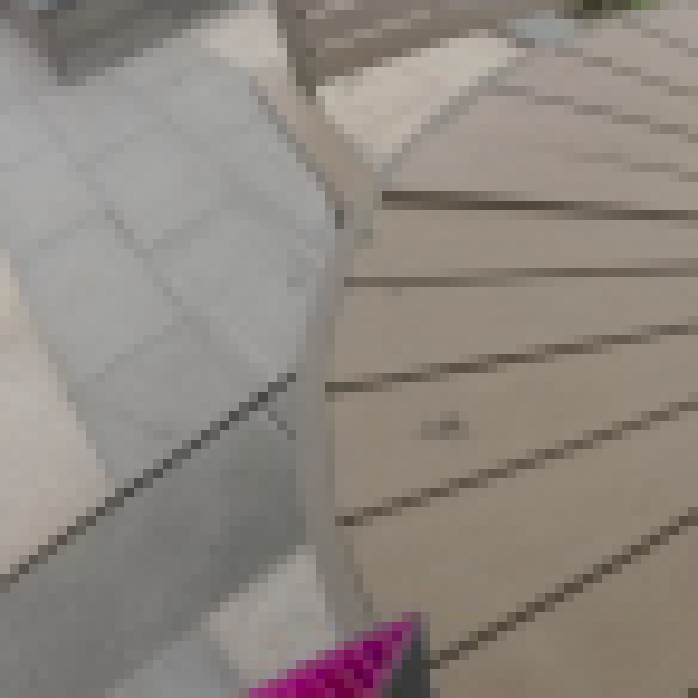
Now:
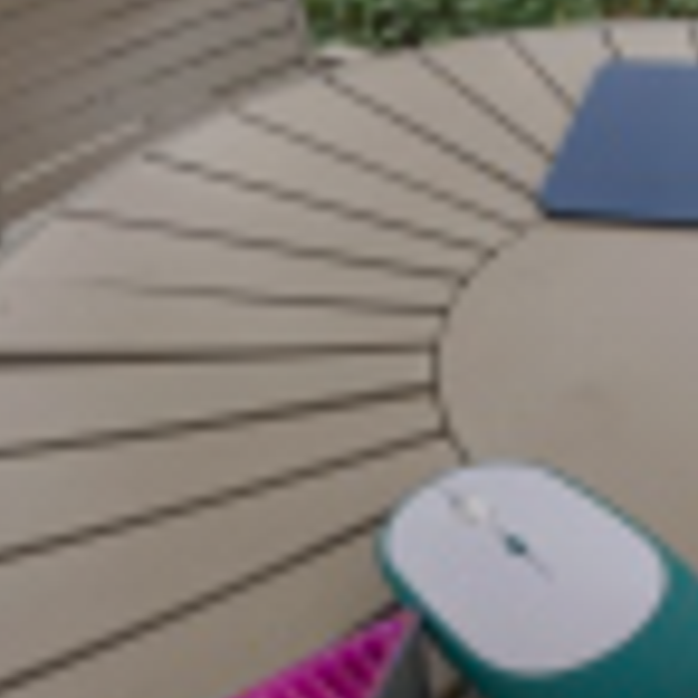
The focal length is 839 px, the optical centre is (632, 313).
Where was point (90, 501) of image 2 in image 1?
[618, 314]
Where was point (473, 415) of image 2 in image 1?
out of view
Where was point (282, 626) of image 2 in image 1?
out of view
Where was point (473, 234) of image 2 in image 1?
out of view
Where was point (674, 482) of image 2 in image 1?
out of view
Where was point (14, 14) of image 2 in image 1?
out of view
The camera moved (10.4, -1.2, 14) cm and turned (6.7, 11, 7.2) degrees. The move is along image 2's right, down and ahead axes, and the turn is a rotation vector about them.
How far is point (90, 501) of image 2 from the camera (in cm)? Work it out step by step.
Match in image 1: (618, 314)
Lens distortion: too large to triangulate
Depth ≈ 23.0 cm
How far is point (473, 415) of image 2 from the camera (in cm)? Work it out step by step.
Match in image 1: out of view, so can't triangulate
Depth ≈ 27.1 cm
